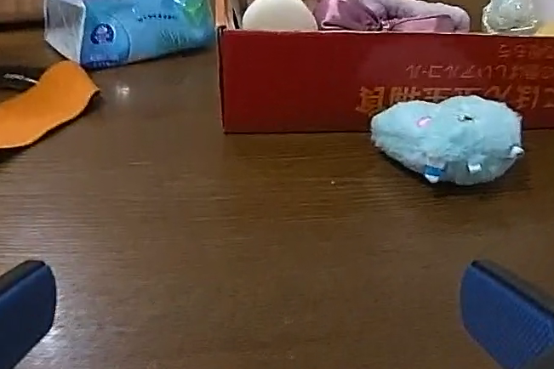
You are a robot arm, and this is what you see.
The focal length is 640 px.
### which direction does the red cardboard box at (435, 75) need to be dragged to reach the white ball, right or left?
Left.

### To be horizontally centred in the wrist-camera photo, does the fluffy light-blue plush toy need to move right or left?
Left.

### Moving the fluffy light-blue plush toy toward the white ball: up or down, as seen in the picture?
Up.

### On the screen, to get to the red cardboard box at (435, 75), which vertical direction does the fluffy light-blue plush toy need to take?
Up.

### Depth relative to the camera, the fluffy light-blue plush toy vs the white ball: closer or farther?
Closer.

